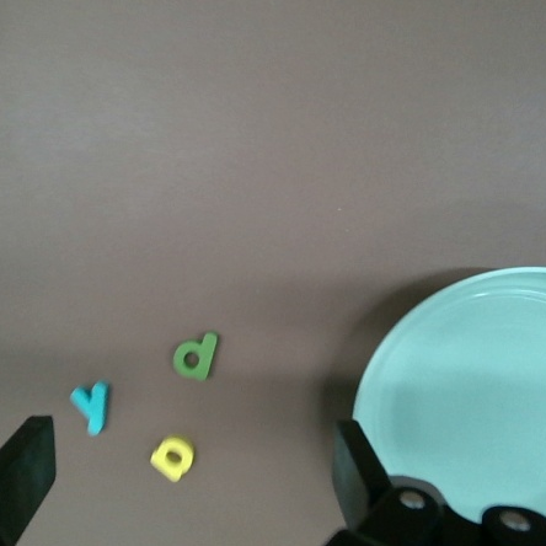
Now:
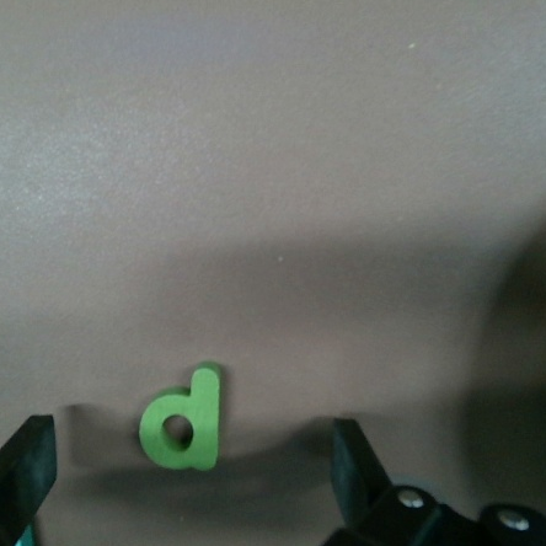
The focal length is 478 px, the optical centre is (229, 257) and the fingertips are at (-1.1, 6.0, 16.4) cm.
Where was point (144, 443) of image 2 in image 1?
[174, 361]
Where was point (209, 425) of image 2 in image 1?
[207, 360]
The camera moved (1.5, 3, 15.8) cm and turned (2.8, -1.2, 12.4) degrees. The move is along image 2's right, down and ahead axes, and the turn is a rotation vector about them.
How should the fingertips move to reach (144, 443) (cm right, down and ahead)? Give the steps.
Same point in image 1: (174, 361)
Lens distortion: small
Without the rotation = (174, 361) rotated by (-2.8, 1.2, -12.4) degrees = (210, 394)
Shift in x = 210 - 144 = 66 px
Pixels from centre = 210 - 229 = -19 px
Depth = (focal length × move right - pixels from centre × move ahead) / shift = (478 × 1.5 - (-19) × 15.8) / 66 = (717 - (-300.2)) / 66 = 1017.2 / 66 = 15.4 cm
Right of the camera = (x - centre x) × depth / focal length = (144 - 229) × 15.4 / 478 = -2.7 cm
Down from the camera = (y - centre y) × depth / focal length = (443 - 257) × 15.4 / 478 = 6.0 cm
From the fingertips = (right, down, depth) - fingertips = (-2.7, 6.0, 15.4) - (-1.1, 6.0, 16.4) = (-1.6, 0.0, -1.0) cm
Would the fingertips close on that exact spot? yes
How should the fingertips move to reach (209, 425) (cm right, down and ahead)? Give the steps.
Same point in image 1: (207, 360)
Lens distortion: small
Without the rotation = (207, 360) rotated by (-2.8, 1.2, -12.4) degrees = (242, 386)
Shift in y = 386 - 425 = -39 px
Pixels from centre = 386 - 257 = 129 px
Depth = (focal length × move down - pixels from centre × move ahead) / shift = (478 × 3 - 129 × 15.8) / (-39) = (1434 - 2038.2) / (-39) = -604.2 / (-39) = 15.5 cm
Right of the camera = (x - centre x) × depth / focal length = (209 - 229) × 15.5 / 478 = -0.6 cm
Down from the camera = (y - centre y) × depth / focal length = (425 - 257) × 15.5 / 478 = 5.4 cm
From the fingertips = (right, down, depth) - fingertips = (-0.6, 5.4, 15.5) - (-1.1, 6.0, 16.4) = (0.5, -0.6, -0.9) cm
Would the fingertips close on that exact spot? yes
